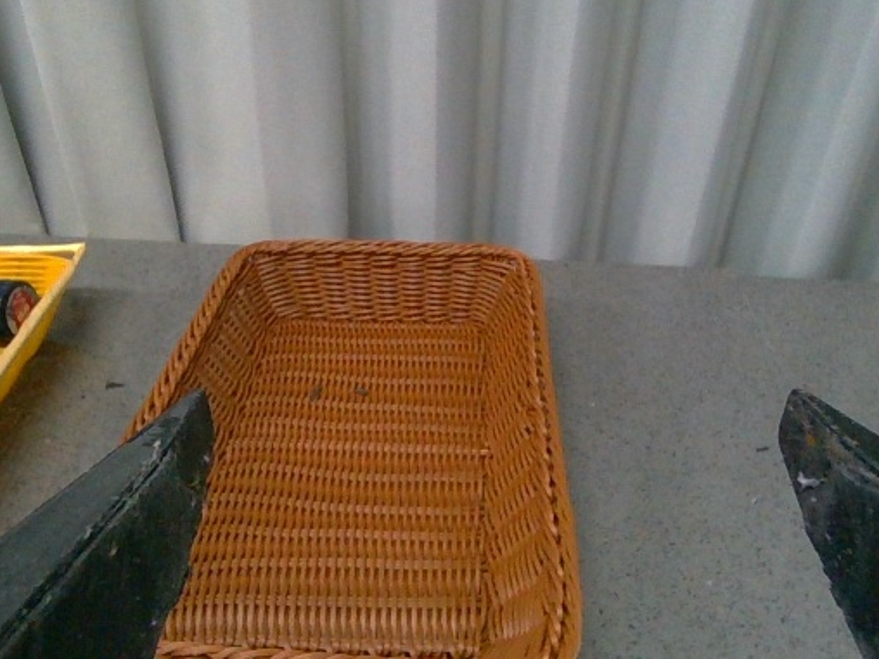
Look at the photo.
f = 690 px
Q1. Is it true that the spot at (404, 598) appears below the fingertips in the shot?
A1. Yes.

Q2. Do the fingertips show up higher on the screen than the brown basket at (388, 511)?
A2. Yes.

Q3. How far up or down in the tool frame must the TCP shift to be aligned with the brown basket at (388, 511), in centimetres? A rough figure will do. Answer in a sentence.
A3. In the gripper's own frame, the vertical correction needed to align with the brown basket at (388, 511) is 27 centimeters down.

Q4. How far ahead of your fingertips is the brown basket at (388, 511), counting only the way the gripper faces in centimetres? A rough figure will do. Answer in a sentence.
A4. Along the gripper's pointing direction, the brown basket lies ahead of the fingertips by 20 centimeters.

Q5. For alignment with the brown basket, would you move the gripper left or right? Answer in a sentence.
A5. Measured against the claw, the brown basket lies left.

